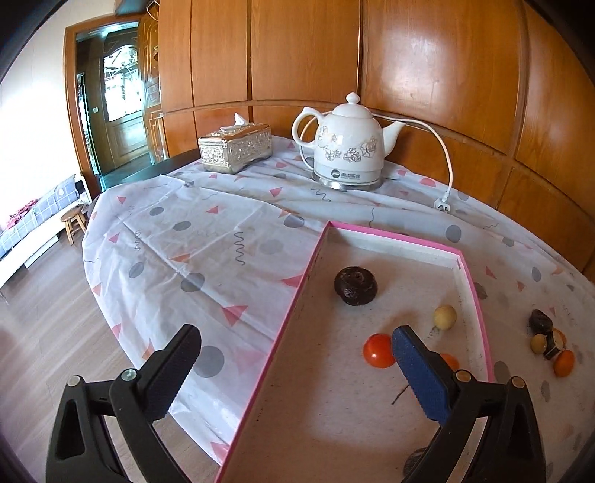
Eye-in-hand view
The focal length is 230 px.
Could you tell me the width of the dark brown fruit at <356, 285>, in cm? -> Something like 4.1 cm.
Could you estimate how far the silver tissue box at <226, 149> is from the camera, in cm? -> 45.2 cm, roughly.
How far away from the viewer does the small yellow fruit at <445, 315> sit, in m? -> 0.178 m.
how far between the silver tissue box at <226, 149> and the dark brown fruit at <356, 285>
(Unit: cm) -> roughly 42.2 cm
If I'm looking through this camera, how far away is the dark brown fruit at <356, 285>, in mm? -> Its depth is about 202 mm.
